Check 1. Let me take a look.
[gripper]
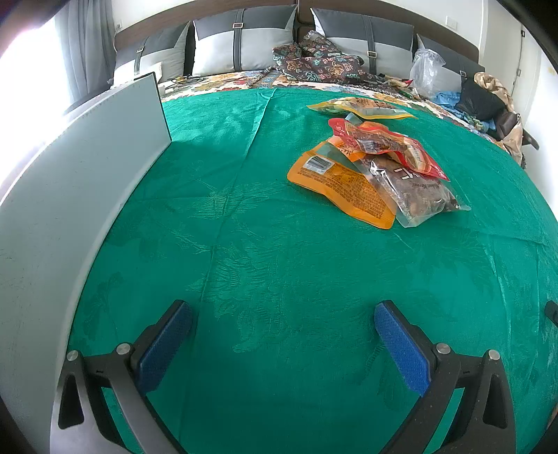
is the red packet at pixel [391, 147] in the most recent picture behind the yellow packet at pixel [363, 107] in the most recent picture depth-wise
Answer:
No
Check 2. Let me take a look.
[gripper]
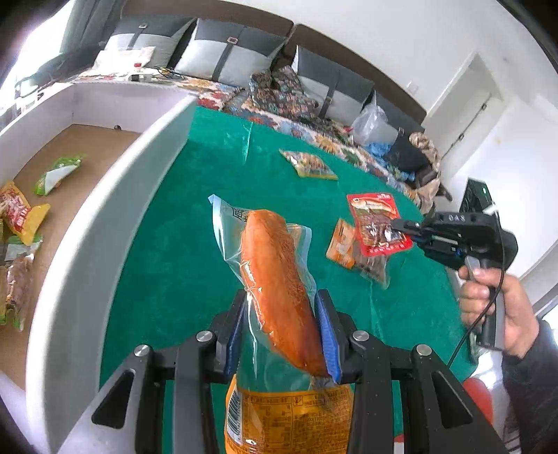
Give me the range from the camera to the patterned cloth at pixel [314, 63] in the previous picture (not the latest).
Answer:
0.655 m
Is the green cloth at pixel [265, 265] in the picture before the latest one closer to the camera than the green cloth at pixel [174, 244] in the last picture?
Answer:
Yes
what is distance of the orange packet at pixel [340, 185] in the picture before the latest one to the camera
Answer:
0.161 m
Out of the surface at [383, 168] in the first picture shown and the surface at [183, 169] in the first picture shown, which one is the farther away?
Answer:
The surface at [183, 169] in the first picture shown
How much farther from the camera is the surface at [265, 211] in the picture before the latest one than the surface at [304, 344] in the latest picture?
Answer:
0.067 m
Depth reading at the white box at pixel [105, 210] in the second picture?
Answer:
0.121 m
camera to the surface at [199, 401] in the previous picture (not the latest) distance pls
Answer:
0.082 m
